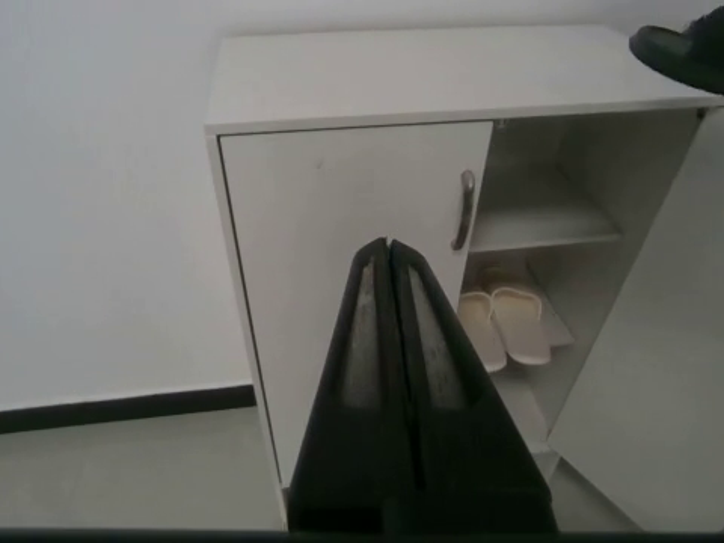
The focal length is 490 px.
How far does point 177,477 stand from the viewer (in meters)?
0.96

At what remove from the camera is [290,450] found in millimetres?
717

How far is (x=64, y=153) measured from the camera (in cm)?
66.7

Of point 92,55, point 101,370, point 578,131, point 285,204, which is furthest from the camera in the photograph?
point 101,370

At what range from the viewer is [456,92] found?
45.1 centimetres

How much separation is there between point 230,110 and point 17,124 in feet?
1.36

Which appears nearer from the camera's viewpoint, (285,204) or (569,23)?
(285,204)

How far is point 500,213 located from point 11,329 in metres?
0.84

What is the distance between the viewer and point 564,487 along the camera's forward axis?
3.204ft

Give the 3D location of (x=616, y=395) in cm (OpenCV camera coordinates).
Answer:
(36.5, 17.9, 71.6)

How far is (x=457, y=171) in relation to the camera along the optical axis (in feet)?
1.52

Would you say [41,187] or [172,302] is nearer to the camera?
[41,187]

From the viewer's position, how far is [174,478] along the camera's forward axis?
3.149 ft

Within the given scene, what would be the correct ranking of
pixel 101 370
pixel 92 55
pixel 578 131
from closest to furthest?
pixel 92 55 → pixel 578 131 → pixel 101 370

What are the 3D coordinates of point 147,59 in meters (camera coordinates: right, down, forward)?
(-0.269, -0.265, 0.612)

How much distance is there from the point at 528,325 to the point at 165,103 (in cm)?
63.2

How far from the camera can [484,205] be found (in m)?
0.70

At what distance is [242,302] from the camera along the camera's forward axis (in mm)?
499

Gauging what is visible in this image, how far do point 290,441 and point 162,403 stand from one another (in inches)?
18.03

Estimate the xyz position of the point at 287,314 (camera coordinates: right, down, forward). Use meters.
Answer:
(-0.081, 0.046, 0.534)

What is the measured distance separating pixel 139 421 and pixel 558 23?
1058mm

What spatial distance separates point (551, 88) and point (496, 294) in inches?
16.31

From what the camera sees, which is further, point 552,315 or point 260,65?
point 552,315
